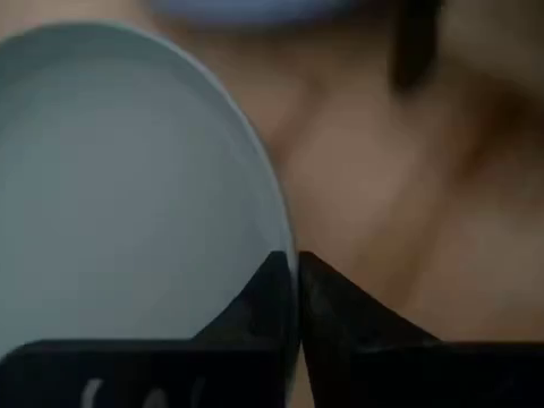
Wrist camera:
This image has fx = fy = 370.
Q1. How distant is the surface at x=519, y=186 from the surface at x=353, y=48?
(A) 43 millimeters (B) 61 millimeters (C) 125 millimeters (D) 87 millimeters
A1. D

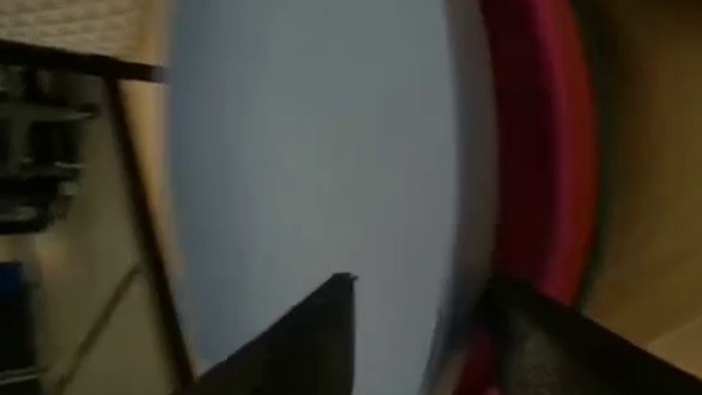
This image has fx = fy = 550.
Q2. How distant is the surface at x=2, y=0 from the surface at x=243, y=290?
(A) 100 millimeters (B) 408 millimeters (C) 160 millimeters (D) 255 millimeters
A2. B

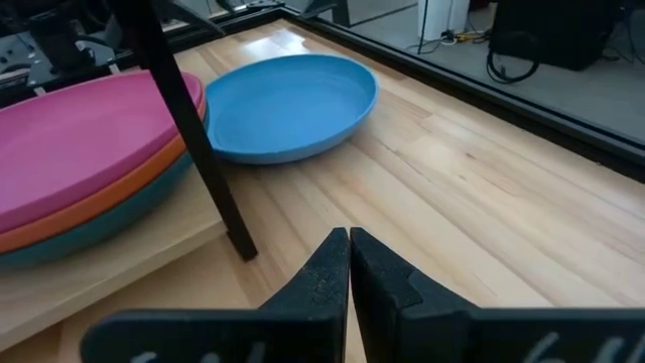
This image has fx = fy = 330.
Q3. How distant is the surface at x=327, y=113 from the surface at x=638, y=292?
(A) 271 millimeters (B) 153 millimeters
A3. A

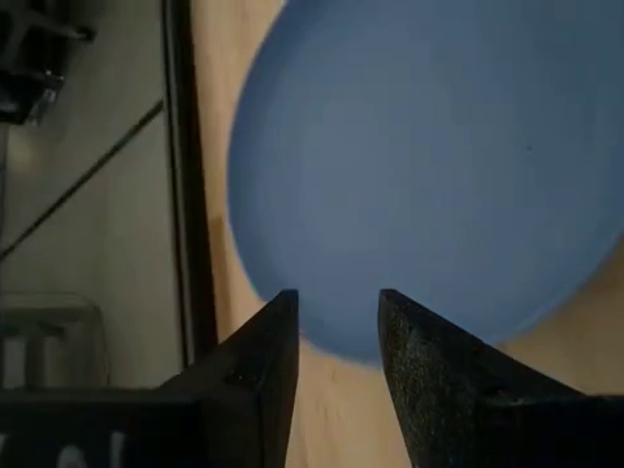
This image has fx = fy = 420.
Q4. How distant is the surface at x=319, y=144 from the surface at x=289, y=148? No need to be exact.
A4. 21 millimeters.

